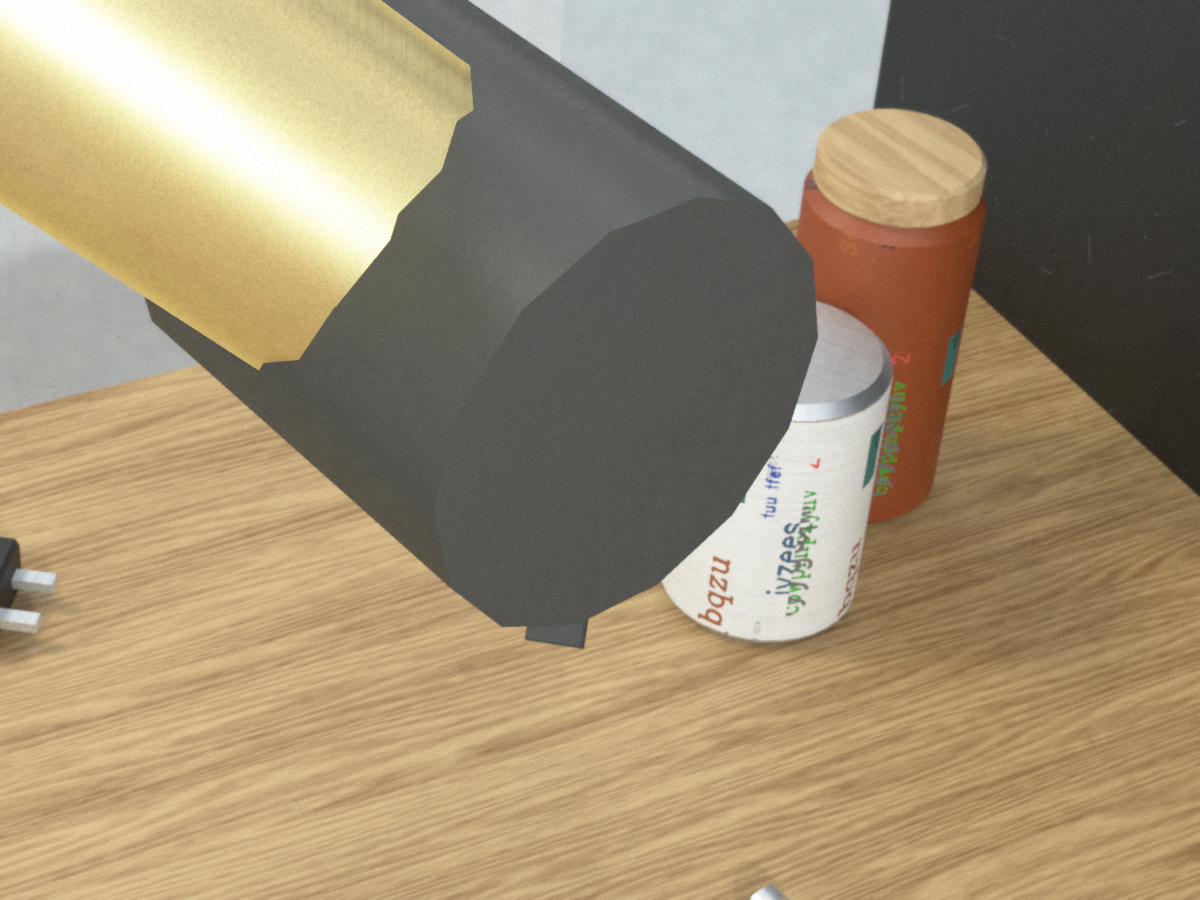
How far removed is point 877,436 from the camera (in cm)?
97.0

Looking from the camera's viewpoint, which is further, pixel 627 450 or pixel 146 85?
pixel 627 450

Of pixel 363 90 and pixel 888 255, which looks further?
pixel 888 255

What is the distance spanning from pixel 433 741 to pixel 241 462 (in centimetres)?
17.2

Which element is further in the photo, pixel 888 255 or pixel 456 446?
pixel 888 255

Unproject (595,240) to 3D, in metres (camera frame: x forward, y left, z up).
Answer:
(0.419, 0.001, 0.032)

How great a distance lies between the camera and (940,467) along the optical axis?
1102 millimetres

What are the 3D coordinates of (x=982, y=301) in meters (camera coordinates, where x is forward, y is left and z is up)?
(1.200, -0.168, 0.065)

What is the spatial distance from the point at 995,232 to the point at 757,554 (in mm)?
267

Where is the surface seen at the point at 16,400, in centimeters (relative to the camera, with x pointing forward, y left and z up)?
(150.3, 32.1, 2.7)

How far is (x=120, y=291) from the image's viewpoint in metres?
1.50

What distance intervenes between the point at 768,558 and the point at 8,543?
10.78 inches

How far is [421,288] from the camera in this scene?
42.7 cm

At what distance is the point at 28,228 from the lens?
144.1 cm

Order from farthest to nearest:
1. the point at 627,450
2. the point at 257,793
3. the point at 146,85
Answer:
the point at 257,793 > the point at 627,450 > the point at 146,85

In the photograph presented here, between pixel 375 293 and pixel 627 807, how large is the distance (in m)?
0.53

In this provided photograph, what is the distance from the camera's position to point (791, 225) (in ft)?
4.06

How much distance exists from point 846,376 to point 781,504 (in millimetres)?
51

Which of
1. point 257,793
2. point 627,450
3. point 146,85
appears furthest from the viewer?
point 257,793

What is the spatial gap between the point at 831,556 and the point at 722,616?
0.05 metres

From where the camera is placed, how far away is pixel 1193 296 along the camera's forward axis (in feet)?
3.52

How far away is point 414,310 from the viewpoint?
1.402 feet

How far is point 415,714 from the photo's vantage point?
96.4 cm
